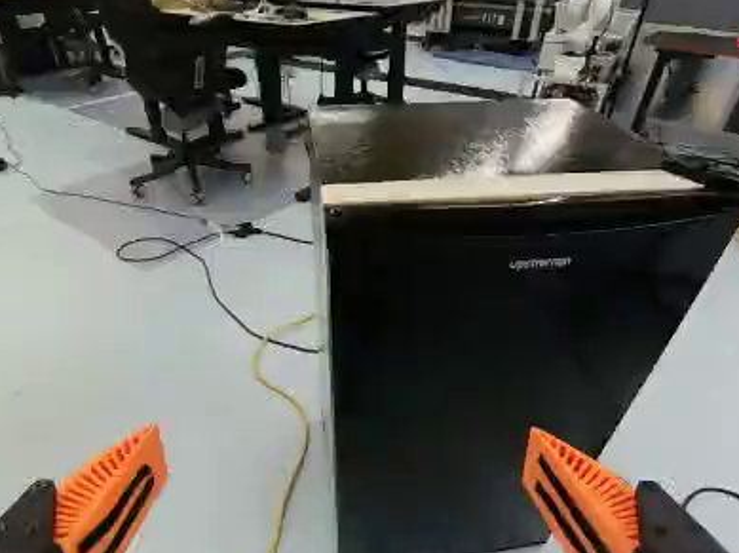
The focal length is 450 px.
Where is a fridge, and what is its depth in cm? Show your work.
Position in the image: (517, 384)
Opposite edges: (325, 339), (683, 317)
Size in the image = √((683 − 325)² + (339 − 317)²) = 359 px
Real size ≈ 46.1 cm
Distance from the camera = focal length × real size ÷ size in the image = 450 × 46.1 ÷ 359 = 57.8 cm
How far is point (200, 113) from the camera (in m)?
2.08
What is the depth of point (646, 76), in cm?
277.9
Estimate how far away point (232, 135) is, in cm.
310.1
